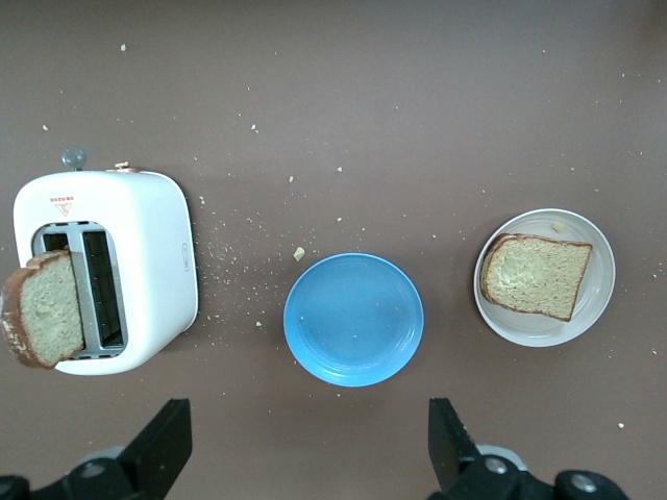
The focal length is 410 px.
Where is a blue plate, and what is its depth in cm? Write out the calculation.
Position in the image: (352, 320)
Edges: (283, 319), (423, 319)
Size in pixels = 423 - 283 = 140 px
Physical size ~ 19.8 cm
Depth = focal length * physical size / size in pixels = 410 * 19.8 / 140 = 58.0 cm
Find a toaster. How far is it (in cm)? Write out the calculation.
Position in the image: (121, 219)
Edges: (94, 171), (124, 371)
Size in pixels = sqrt((124 - 94)**2 + (371 - 171)**2) = 202 px
Physical size ~ 21.4 cm
Depth = focal length * physical size / size in pixels = 410 * 21.4 / 202 = 43.4 cm
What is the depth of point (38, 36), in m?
0.534
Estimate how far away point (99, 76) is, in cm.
54.1
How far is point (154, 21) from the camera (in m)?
0.530
